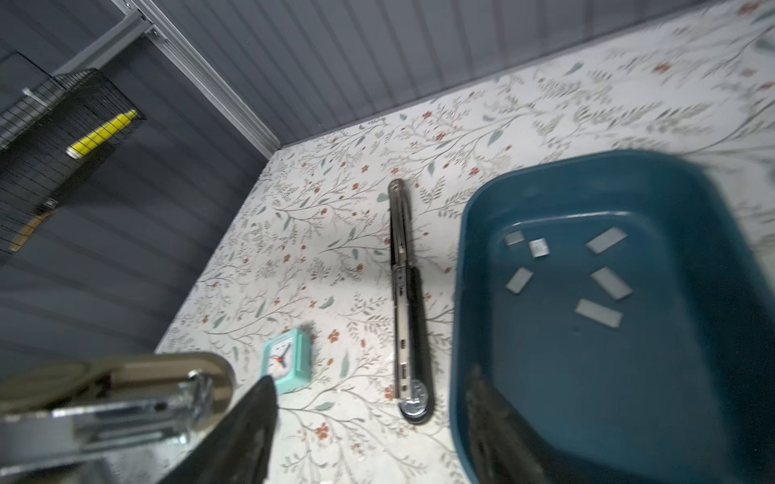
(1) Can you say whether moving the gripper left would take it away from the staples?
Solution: Yes.
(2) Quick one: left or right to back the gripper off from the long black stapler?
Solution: Left.
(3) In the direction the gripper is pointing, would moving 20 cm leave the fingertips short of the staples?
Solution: No.
